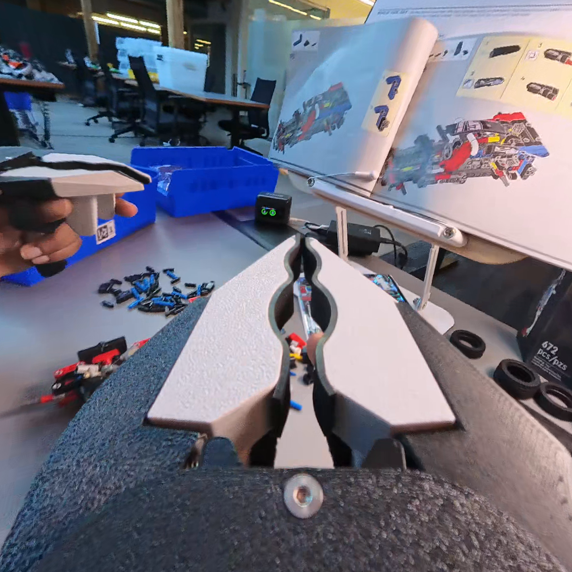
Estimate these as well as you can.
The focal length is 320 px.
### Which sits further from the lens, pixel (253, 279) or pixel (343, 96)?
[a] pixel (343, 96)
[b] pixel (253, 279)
a

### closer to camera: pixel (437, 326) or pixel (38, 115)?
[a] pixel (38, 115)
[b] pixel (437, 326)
b

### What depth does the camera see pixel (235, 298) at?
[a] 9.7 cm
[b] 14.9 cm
a

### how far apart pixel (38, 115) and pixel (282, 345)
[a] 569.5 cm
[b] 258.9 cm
a

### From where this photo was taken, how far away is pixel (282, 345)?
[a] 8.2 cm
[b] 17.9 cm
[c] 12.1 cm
a

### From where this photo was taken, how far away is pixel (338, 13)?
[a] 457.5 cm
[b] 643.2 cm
a

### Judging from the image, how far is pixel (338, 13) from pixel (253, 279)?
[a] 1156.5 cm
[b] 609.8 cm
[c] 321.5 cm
b

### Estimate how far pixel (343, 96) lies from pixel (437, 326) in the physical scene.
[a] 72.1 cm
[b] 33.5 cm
b

